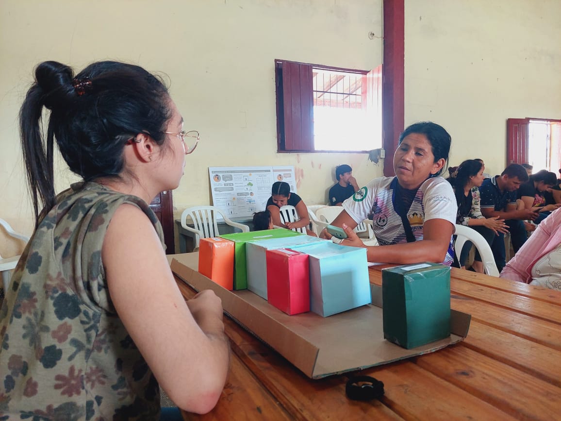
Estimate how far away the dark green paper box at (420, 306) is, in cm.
65.1
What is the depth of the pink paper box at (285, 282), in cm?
80.0
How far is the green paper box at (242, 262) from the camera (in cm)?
101.1
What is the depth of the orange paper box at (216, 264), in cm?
100.8
